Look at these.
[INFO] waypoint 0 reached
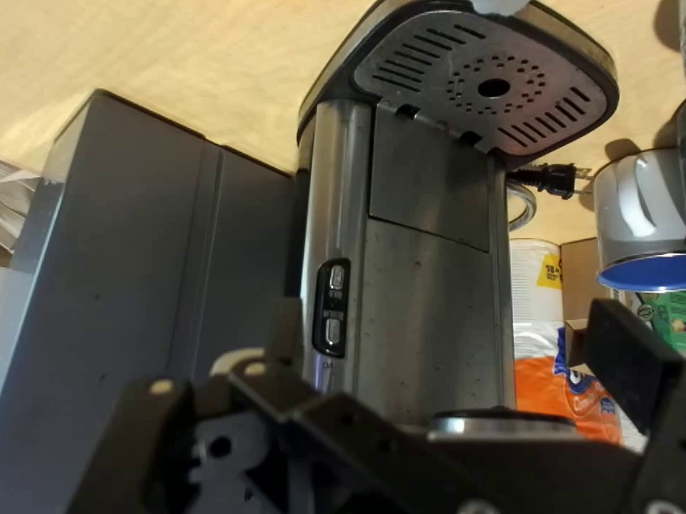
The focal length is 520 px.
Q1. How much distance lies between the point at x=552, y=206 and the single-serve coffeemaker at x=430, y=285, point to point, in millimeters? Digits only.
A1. 245

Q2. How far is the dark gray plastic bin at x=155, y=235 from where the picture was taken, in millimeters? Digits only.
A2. 376

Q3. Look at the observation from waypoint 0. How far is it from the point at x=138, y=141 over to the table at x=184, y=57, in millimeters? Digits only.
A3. 80

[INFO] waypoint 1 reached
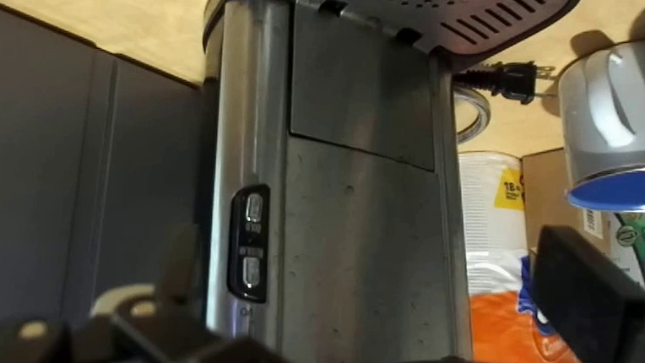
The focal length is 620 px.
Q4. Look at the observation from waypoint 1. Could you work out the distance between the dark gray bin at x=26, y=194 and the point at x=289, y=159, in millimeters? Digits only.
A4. 164

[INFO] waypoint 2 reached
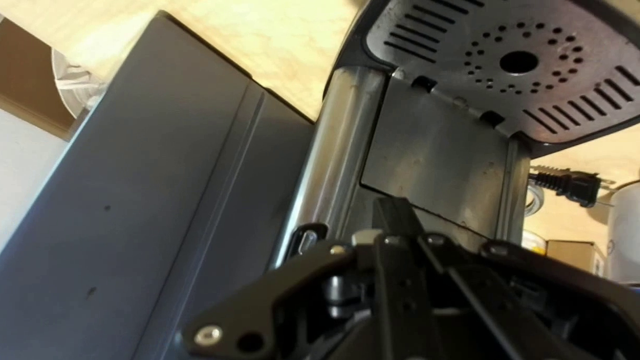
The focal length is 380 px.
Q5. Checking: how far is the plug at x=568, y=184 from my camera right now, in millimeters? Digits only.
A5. 317

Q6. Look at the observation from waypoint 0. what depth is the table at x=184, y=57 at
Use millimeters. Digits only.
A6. 337

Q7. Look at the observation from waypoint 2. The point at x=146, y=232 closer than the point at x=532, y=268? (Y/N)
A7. N

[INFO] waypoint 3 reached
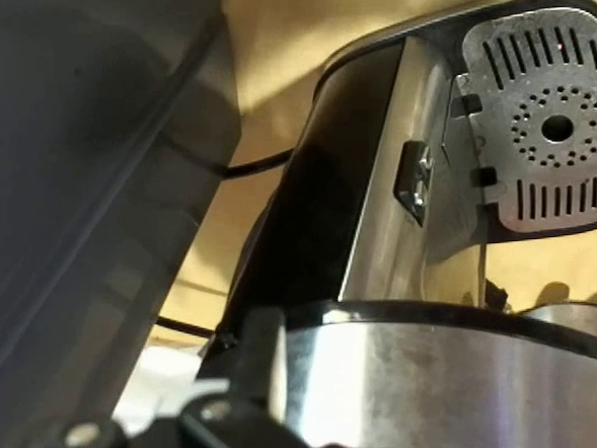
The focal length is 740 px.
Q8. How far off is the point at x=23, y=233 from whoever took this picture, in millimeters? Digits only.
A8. 263

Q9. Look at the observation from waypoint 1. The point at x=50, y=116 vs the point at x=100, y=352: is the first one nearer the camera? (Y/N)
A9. N

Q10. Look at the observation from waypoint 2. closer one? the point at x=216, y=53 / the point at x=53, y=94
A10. point at x=216, y=53

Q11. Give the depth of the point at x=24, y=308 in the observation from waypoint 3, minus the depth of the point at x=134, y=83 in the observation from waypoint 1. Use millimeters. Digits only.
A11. -161

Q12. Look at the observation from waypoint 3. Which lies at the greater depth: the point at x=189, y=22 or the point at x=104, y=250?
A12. point at x=189, y=22

